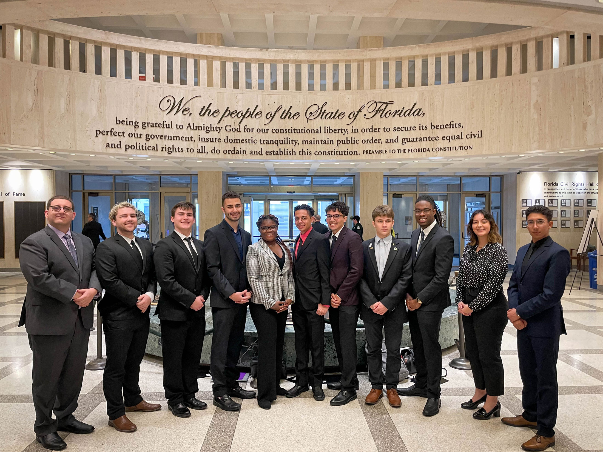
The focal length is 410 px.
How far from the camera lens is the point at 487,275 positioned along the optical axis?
3.35 meters

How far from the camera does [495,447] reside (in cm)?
299

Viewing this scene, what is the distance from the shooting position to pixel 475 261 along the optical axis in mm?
3453

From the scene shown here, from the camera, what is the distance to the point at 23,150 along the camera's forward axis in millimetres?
7910

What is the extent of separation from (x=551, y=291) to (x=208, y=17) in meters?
10.2

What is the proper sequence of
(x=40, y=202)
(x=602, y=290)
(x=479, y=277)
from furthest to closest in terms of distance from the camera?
(x=40, y=202), (x=602, y=290), (x=479, y=277)

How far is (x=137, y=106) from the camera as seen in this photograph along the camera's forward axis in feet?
26.8

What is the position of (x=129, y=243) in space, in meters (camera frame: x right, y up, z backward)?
(-1.45, -0.14, -3.43)

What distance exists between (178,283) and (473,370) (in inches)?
105

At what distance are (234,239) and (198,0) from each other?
6.74ft

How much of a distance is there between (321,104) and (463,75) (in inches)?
244

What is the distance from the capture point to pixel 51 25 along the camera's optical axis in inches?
298

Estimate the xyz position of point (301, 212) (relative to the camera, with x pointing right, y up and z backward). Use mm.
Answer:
(4, 125, -3854)

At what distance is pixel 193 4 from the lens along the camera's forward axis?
137 inches

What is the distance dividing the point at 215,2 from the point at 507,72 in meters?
9.19

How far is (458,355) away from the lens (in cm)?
523

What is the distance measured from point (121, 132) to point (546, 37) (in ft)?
27.9

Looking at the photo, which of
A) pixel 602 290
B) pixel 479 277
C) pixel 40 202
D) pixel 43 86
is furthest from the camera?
pixel 40 202

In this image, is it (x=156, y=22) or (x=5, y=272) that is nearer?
(x=156, y=22)

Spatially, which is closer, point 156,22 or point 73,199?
point 156,22

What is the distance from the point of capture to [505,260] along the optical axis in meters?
3.34

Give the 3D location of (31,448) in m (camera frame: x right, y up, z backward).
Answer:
(-1.97, -1.63, -2.98)

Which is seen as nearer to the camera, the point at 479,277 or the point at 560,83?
the point at 479,277
